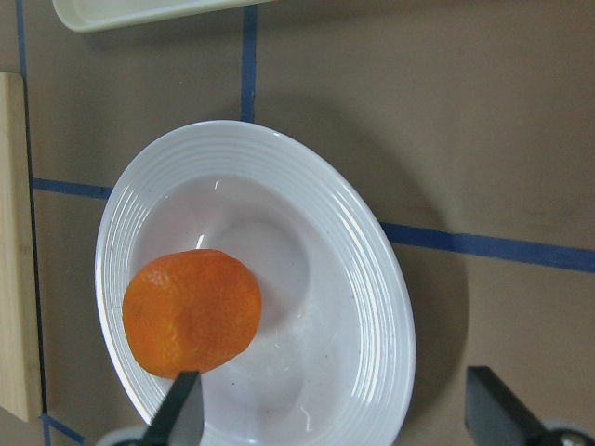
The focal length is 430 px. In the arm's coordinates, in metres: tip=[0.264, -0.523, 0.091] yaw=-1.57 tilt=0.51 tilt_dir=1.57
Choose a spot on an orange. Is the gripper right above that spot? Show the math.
Orange: pixel (191, 306)
Where the gripper would land: (381, 334)
Gap right in the picture ~ -0.089 m
Gap up in the picture ~ 0.012 m
Picture right, in the arm's axes = (cos(yaw), sin(yaw)) = (cos(-1.57), sin(-1.57)) = (0.001, -1.000)
Picture up, in the arm's axes = (-sin(yaw), cos(yaw)) = (1.000, 0.001)
Move = gap right * picture right + gap up * picture up = -0.089 * (0.001, -1.000) + 0.012 * (1.000, 0.001) = (0.012, 0.089) m
Target = tip + move = (0.264, -0.523) + (0.012, 0.089) = (0.276, -0.434) m
Length of the move = sqrt(0.012**2 + 0.089**2) = 0.090 m
Lined up (within 0.02 m)? 0.090 >= 0.02, so no
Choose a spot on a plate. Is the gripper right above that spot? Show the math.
Plate: pixel (323, 376)
Where the gripper would land: (381, 334)
Gap right in the picture ~ -0.041 m
Gap up in the picture ~ -0.038 m
Picture right, in the arm's axes = (cos(yaw), sin(yaw)) = (cos(-1.57), sin(-1.57)) = (0.001, -1.000)
Picture up, in the arm's axes = (-sin(yaw), cos(yaw)) = (1.000, 0.001)
Move = gap right * picture right + gap up * picture up = -0.041 * (0.001, -1.000) + (-0.038) * (1.000, 0.001) = (-0.038, 0.041) m
Target = tip + move = (0.264, -0.523) + (-0.038, 0.041) = (0.226, -0.482) m
Length of the move = sqrt((-0.038)**2 + 0.041**2) = 0.056 m
Lined up (within 0.02 m)? 0.056 >= 0.02, so no
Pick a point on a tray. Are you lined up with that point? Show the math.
Tray: pixel (84, 16)
Where the gripper would land: (381, 334)
Gap right in the picture ~ -0.233 m
Gap up in the picture ~ 0.199 m
Picture right, in the arm's axes = (cos(yaw), sin(yaw)) = (cos(-1.57), sin(-1.57)) = (0.001, -1.000)
Picture up, in the arm's axes = (-sin(yaw), cos(yaw)) = (1.000, 0.001)
Move = gap right * picture right + gap up * picture up = -0.233 * (0.001, -1.000) + 0.199 * (1.000, 0.001) = (0.199, 0.233) m
Target = tip + move = (0.264, -0.523) + (0.199, 0.233) = (0.463, -0.290) m
Length of the move = sqrt(0.199**2 + 0.233**2) = 0.306 m
Lined up (within 0.02 m)? 0.306 >= 0.02, so no
